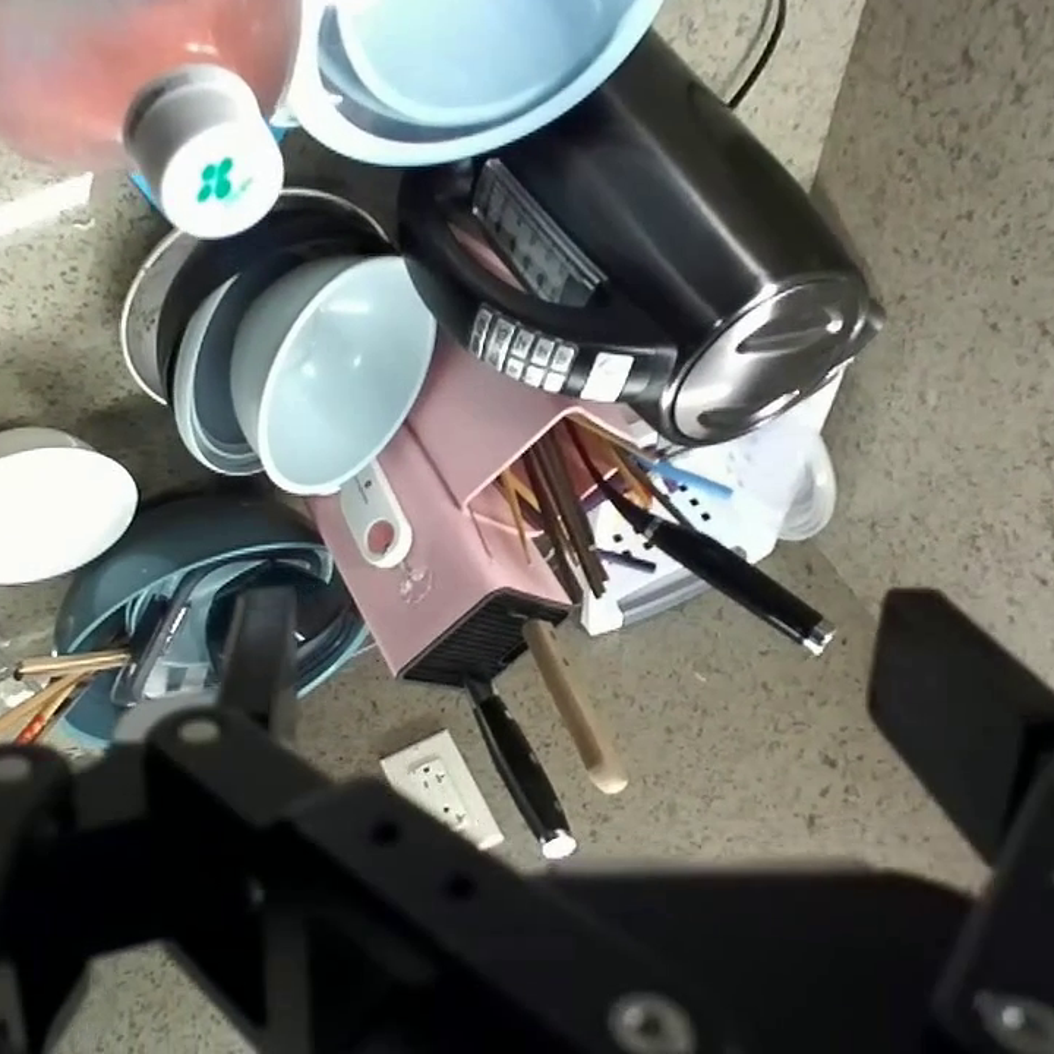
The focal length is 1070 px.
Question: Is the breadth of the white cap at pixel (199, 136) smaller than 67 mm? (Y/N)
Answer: Y.

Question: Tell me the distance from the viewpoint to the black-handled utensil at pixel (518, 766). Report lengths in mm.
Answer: Approx. 699 mm.

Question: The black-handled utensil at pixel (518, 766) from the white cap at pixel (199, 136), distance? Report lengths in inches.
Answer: Approx. 21.2 in.

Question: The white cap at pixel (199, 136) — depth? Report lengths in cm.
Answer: Approx. 23.2 cm.

